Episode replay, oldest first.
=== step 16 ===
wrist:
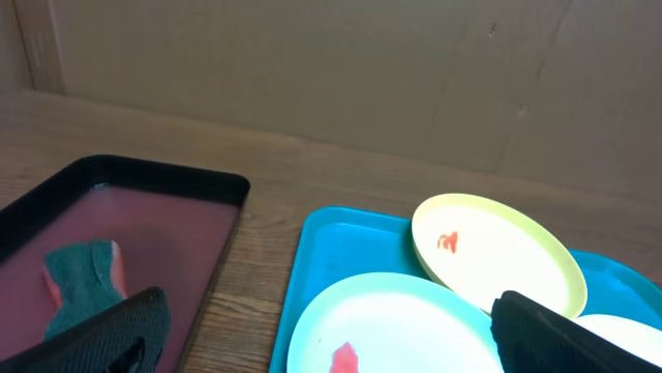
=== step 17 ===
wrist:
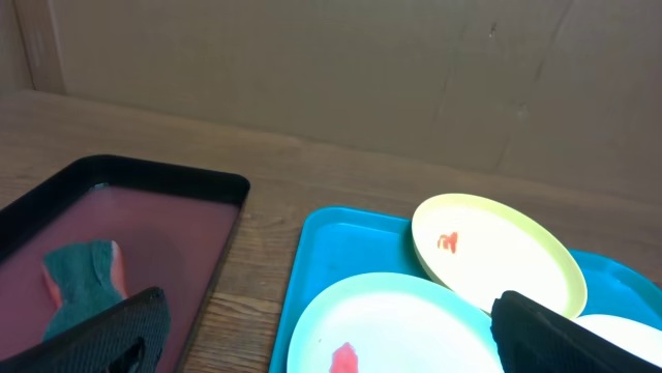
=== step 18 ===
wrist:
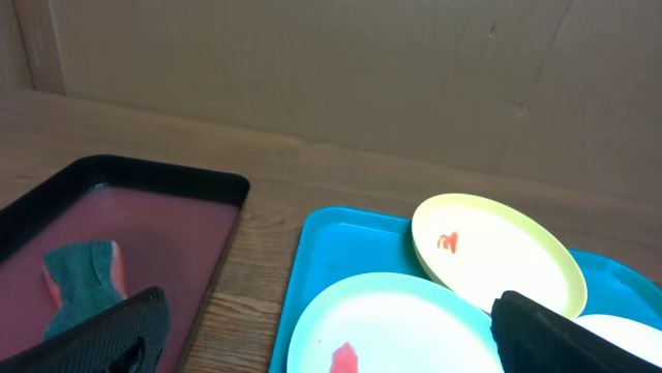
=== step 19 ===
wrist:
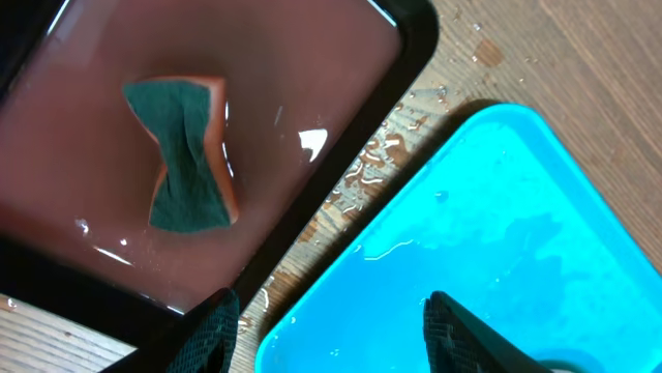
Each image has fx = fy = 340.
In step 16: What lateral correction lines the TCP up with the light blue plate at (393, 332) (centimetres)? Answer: 5.2 cm to the right
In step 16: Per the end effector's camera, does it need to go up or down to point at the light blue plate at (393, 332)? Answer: Down
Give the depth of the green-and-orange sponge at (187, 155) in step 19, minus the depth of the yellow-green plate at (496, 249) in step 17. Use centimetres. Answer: -20.6 cm
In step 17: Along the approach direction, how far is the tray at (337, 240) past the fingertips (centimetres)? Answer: 24.0 cm
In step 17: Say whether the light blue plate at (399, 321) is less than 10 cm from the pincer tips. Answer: No
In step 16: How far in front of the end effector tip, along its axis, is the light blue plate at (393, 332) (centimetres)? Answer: 13.1 cm
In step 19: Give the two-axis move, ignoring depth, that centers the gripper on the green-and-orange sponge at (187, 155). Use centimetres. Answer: 8.4 cm to the left, 0.3 cm up
